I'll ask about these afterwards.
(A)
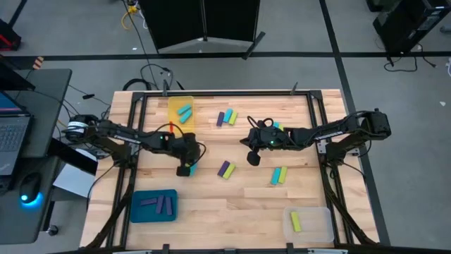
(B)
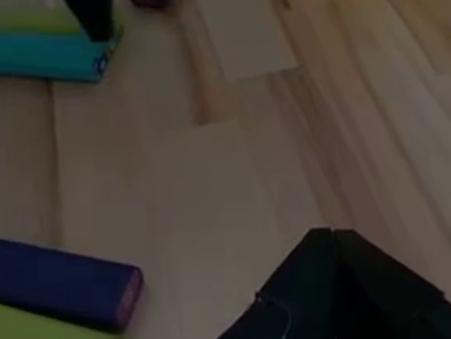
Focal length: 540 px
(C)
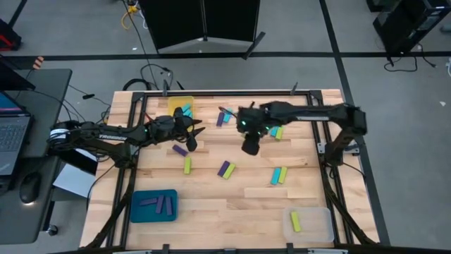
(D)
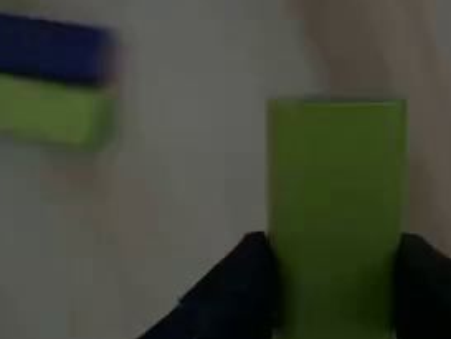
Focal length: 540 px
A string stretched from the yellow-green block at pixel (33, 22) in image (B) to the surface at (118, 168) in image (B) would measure 11.2 centimeters.
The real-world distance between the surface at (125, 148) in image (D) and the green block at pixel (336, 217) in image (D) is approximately 17.4 centimeters.
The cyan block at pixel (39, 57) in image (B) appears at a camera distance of 30.0 centimeters.
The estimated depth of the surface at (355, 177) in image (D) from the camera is 8.9 centimeters.
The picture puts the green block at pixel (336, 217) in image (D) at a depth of 9.0 centimeters.
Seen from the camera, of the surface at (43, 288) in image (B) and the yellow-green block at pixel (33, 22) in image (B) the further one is the yellow-green block at pixel (33, 22) in image (B).
